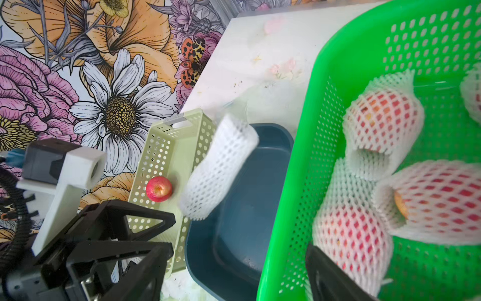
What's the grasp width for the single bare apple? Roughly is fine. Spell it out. six centimetres
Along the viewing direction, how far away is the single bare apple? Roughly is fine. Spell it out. forty-one centimetres
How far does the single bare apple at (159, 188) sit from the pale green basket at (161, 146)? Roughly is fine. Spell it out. thirteen centimetres
